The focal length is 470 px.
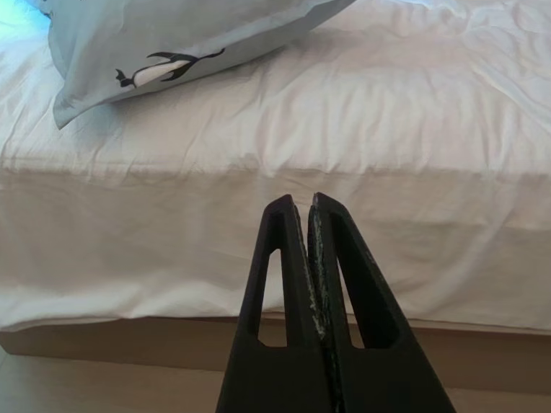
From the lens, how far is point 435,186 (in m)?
0.49

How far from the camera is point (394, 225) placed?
1.689 feet

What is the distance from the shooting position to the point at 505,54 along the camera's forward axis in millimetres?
611

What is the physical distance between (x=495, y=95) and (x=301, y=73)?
227 mm

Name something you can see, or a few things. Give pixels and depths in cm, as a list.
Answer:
- pillow [184, 24]: 49.5 cm

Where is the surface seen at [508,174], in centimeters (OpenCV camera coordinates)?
(24.0, -3.3, 47.9)

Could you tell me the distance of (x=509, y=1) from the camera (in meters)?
0.77

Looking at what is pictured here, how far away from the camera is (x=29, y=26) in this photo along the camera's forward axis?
710mm

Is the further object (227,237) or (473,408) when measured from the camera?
(473,408)

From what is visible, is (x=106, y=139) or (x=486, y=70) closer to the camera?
(x=106, y=139)

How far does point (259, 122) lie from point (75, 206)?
236 mm

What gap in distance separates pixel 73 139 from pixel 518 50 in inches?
22.50

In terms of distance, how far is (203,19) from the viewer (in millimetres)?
502

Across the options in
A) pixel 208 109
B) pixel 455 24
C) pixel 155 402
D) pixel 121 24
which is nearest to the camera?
pixel 121 24

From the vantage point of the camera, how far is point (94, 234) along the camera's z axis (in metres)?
0.56

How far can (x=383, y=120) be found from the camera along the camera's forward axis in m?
0.51

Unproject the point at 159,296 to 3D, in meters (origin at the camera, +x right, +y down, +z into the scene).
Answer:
(-0.155, 0.120, 0.609)

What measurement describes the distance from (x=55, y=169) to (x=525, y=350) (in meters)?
0.77
